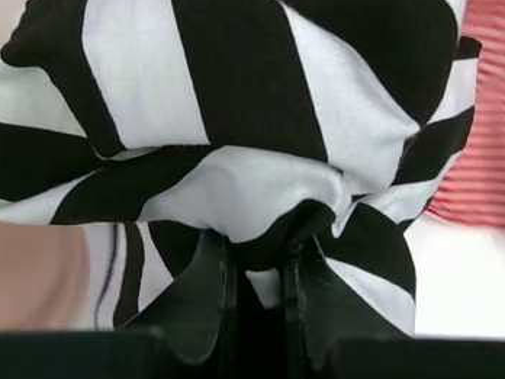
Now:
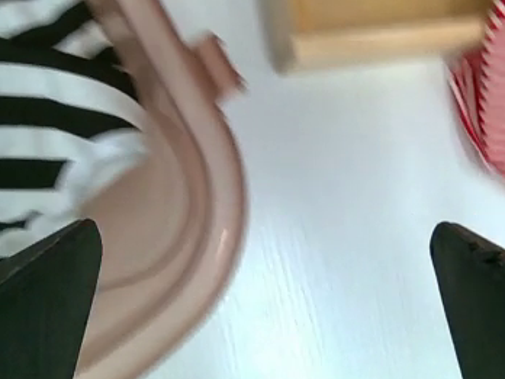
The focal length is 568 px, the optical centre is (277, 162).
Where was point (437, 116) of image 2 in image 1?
hidden
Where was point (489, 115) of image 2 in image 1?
hidden
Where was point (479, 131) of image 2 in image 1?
hidden
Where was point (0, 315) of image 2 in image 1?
on the gripper
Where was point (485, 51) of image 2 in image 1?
hidden
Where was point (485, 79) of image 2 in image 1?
hidden
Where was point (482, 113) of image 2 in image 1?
hidden
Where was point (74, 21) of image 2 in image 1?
out of view
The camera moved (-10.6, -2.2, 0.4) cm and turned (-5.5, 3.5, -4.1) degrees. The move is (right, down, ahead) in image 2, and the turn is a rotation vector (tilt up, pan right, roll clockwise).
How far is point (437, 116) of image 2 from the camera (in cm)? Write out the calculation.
In image 1: hidden, so can't triangulate
Depth: about 46.7 cm
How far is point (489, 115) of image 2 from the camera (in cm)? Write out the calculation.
In image 1: hidden, so can't triangulate
Depth: about 44.9 cm
